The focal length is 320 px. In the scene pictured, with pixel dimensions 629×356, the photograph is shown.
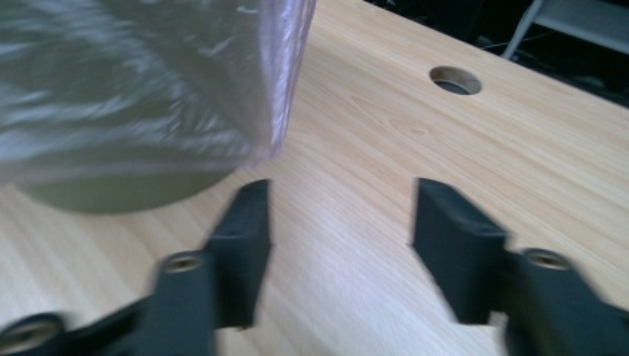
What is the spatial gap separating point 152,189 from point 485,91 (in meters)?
0.29

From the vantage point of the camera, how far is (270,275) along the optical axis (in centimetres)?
16.0

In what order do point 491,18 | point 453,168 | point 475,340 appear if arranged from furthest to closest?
point 491,18
point 453,168
point 475,340

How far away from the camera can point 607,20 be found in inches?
53.72

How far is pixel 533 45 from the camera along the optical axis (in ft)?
5.54

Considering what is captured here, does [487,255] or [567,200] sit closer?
[487,255]

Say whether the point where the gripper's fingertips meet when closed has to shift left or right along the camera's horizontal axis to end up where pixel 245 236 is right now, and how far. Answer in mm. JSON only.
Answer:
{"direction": "left", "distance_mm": 24}

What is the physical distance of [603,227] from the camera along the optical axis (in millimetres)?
200

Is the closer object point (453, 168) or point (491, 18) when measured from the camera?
point (453, 168)

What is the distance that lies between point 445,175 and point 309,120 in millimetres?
105

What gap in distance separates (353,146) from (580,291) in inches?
7.04

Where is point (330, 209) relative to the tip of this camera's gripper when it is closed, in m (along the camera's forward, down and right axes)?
(0.078, 0.012, 0.001)

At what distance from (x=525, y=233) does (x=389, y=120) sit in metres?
0.12

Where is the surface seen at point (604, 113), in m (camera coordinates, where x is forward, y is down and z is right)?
(0.289, -0.058, 0.262)

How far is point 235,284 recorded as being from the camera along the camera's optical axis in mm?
72

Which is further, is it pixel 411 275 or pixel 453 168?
pixel 453 168

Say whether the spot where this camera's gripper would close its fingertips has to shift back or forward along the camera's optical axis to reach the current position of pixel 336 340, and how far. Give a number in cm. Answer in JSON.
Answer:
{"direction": "forward", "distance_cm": 3.0}

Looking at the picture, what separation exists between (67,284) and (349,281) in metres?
0.13

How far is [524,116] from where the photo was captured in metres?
0.27

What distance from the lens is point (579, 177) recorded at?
0.23m

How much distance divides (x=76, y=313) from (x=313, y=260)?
4.27 inches

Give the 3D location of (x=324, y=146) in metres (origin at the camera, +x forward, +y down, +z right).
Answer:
(0.227, -0.022, 0.007)

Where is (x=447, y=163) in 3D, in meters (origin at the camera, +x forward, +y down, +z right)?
(0.226, -0.010, 0.094)

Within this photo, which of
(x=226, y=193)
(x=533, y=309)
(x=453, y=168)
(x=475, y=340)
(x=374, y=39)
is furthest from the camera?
(x=374, y=39)

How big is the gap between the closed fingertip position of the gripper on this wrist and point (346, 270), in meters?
0.07

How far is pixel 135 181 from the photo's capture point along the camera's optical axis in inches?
6.41

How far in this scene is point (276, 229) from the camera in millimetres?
178
